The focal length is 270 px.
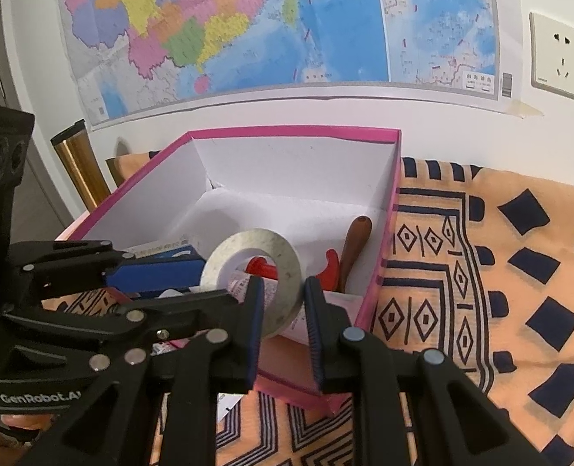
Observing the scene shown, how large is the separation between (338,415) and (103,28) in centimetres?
71.7

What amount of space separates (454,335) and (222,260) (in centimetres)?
20.0

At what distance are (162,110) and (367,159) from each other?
385mm

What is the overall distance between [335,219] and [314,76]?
17.7cm

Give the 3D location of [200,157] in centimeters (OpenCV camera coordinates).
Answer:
(-13.1, -11.4, 38.0)

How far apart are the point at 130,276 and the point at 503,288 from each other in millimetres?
313

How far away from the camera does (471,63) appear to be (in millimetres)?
188

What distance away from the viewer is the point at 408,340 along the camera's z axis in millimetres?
195

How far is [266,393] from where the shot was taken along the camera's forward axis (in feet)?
0.591

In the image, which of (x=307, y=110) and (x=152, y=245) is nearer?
(x=152, y=245)

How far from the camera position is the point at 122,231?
28.6cm

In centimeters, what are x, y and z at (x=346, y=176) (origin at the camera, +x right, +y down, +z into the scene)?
(6.8, -6.4, 29.7)

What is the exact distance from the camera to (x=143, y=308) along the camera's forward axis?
93 mm

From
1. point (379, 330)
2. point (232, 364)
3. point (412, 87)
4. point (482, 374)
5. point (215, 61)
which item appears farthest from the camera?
point (215, 61)

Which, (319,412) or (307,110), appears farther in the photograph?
(307,110)

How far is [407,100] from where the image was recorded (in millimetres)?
254

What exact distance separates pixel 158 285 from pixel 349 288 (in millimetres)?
166

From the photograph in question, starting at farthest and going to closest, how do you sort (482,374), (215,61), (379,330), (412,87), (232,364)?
(215,61)
(412,87)
(379,330)
(482,374)
(232,364)

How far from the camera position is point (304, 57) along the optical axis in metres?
0.269

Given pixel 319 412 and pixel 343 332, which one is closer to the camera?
pixel 343 332

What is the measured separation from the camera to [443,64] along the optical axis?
205mm

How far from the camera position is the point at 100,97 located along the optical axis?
0.476 metres

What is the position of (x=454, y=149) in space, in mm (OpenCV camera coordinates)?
(201, -96, 262)
